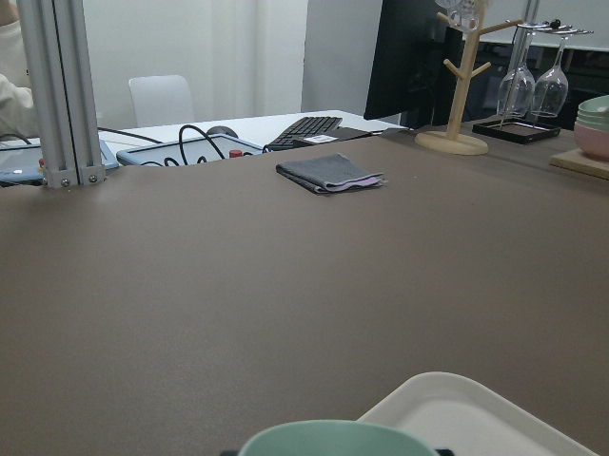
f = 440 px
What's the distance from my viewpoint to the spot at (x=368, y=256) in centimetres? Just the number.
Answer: 45.0
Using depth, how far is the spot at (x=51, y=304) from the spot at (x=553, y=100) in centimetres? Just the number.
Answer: 111.7
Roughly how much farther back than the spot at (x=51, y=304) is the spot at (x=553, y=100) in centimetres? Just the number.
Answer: 70.6
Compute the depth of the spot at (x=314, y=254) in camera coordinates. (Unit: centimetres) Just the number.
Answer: 44.6
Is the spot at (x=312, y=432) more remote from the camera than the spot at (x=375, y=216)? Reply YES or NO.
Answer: NO
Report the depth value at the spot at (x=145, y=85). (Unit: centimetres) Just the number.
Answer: 208.6
